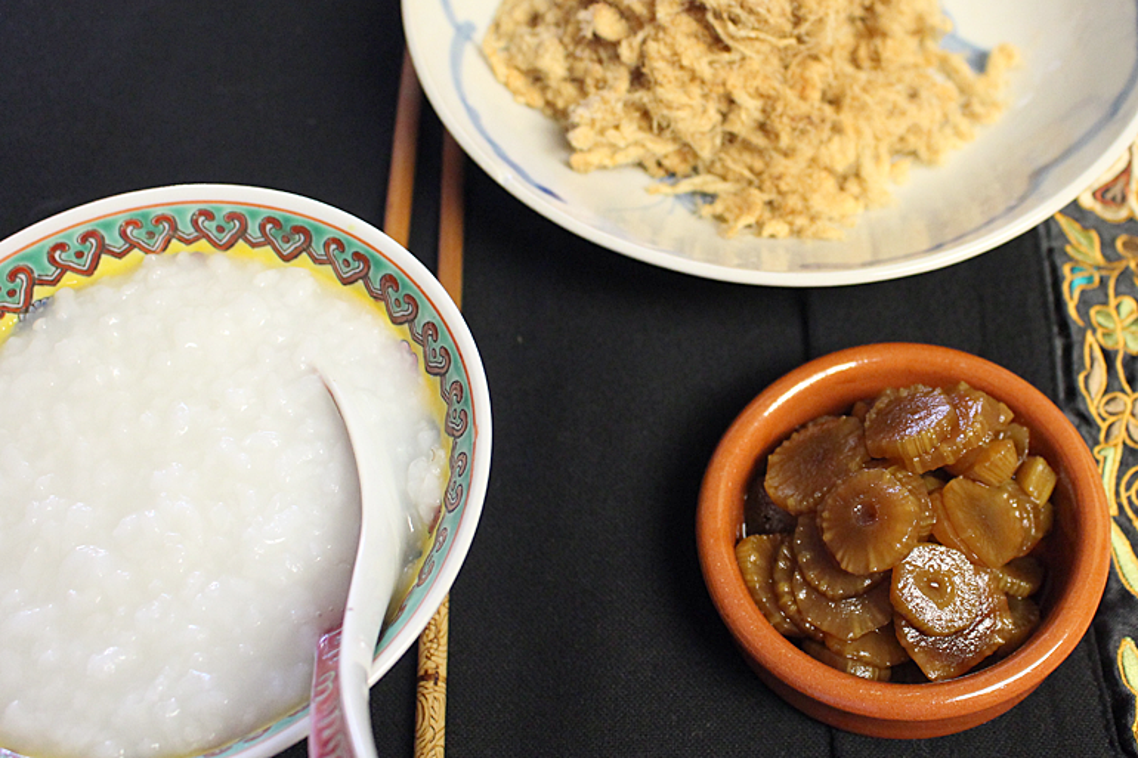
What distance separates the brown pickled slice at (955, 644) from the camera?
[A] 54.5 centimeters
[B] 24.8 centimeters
[B]
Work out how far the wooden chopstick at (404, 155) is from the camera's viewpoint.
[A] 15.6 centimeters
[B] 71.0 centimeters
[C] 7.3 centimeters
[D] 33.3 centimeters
[D]
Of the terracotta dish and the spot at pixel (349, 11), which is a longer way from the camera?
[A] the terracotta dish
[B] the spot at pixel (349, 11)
[B]
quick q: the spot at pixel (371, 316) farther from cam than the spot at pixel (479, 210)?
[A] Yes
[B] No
[B]
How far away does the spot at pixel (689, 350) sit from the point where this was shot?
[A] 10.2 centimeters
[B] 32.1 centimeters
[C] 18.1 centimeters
[B]
